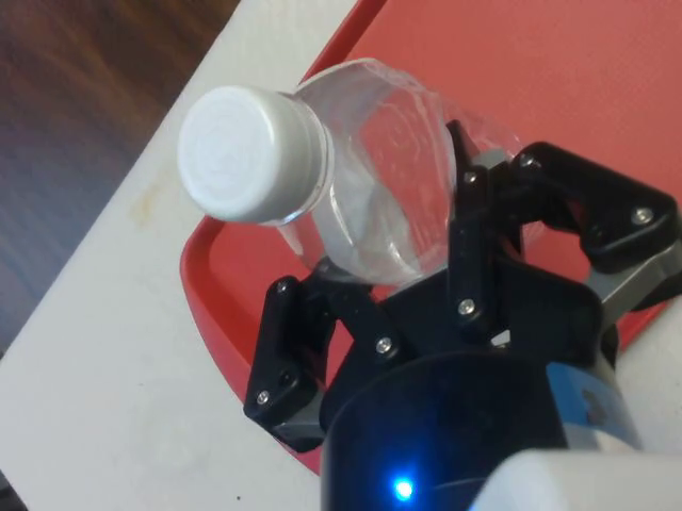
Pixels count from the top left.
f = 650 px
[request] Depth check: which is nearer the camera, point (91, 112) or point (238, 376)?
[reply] point (238, 376)
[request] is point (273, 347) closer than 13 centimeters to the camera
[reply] nope
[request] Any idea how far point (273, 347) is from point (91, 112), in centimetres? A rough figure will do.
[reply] 45 centimeters
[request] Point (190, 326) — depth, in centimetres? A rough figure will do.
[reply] 49 centimeters
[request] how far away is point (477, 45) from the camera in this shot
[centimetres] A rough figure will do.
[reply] 40 centimeters
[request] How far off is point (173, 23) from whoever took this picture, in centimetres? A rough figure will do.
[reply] 53 centimeters
